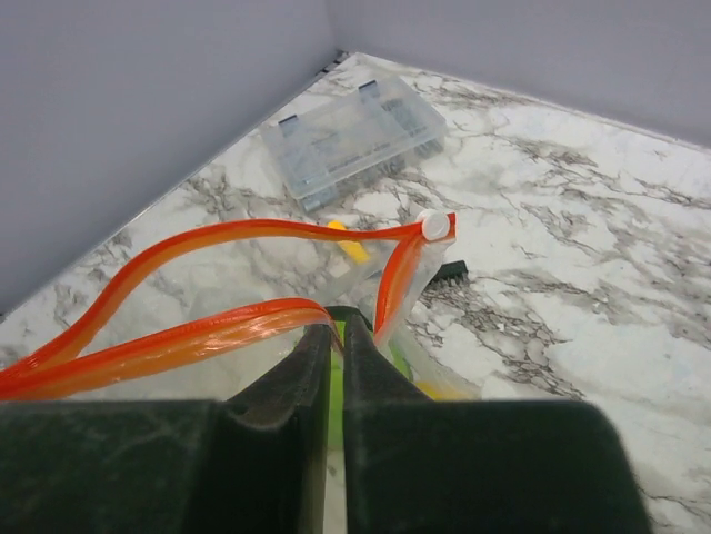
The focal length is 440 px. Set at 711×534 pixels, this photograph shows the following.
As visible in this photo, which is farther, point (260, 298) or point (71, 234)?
point (71, 234)

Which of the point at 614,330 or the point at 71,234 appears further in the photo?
the point at 71,234

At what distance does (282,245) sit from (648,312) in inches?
14.42

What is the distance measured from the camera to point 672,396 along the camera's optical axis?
33.1cm

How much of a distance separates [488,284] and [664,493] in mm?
205

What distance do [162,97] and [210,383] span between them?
0.408 m

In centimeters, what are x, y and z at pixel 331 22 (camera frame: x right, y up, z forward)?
(-4.6, 41.8, 73.5)

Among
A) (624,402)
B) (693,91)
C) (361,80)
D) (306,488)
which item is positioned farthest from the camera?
(361,80)

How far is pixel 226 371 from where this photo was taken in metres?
0.405

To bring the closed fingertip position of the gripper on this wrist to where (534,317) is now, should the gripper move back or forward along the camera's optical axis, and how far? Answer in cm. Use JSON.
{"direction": "forward", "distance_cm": 24.1}

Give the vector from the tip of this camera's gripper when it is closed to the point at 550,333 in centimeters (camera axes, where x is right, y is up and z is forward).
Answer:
(17.4, -3.6, 23.0)

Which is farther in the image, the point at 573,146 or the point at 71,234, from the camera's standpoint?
the point at 71,234

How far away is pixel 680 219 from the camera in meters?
0.421

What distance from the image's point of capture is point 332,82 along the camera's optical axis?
685mm

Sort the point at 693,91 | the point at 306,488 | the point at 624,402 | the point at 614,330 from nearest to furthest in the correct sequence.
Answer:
the point at 306,488
the point at 624,402
the point at 614,330
the point at 693,91

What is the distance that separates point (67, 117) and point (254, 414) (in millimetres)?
593

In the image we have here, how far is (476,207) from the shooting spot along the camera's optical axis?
47.9 centimetres

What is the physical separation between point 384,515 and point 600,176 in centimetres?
52.8

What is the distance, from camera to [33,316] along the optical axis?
1.677 ft

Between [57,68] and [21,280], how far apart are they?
0.270m

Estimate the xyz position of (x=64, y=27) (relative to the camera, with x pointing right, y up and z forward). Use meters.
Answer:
(-0.325, 0.268, 0.477)

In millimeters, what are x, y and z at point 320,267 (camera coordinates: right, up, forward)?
(-41, 2, 472)

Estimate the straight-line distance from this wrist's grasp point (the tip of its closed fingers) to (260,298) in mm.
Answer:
328

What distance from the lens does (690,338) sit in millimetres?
353

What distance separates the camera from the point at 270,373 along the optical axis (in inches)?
3.73

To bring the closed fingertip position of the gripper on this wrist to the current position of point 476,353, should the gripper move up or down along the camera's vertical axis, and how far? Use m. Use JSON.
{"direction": "down", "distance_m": 0.054}

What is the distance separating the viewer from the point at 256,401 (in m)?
0.079
